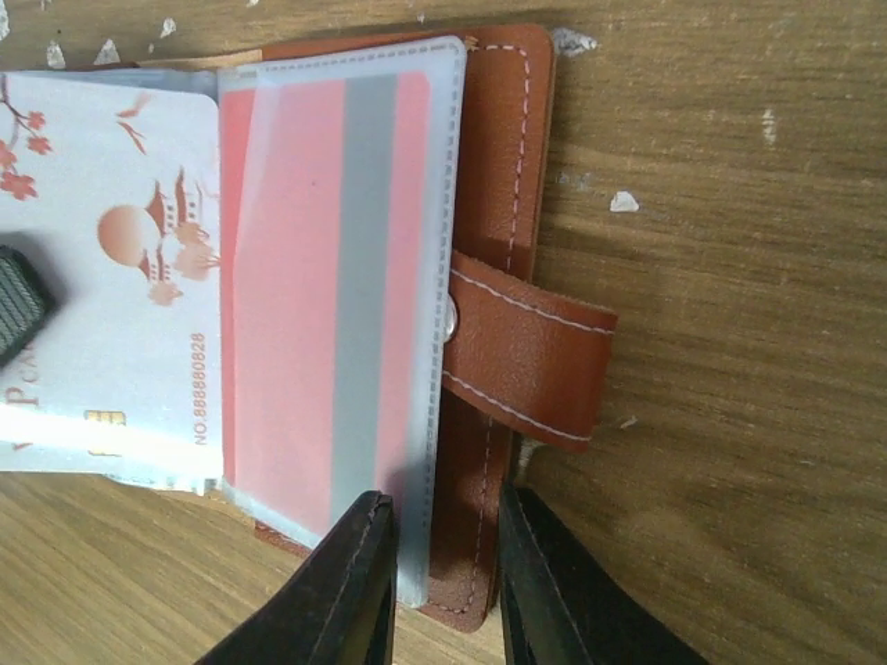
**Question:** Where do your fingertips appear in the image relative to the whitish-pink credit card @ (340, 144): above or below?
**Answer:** Below.

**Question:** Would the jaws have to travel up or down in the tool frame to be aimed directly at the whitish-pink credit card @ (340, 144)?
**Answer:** Up.

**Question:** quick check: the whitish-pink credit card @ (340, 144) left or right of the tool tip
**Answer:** Left.

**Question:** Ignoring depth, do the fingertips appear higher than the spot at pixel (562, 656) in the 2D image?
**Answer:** Yes.

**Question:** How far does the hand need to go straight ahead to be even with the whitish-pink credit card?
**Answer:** 2.2 centimeters.

